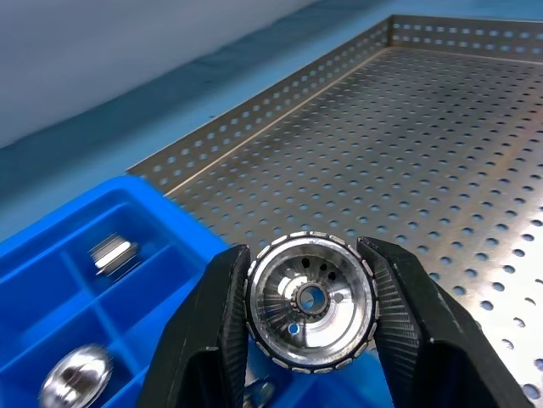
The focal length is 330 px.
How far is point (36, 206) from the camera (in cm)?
31.4
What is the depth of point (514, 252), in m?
0.209
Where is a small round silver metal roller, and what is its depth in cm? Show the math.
Location: (311, 306)
Edge pixels: (311, 232), (311, 371)
Apparent size = 371 - 232 = 139 px
Physical size ~ 3.8 cm
Distance = focal length * physical size / apparent size = 330 * 3.8 / 139 = 9.0 cm
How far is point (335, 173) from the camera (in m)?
0.291
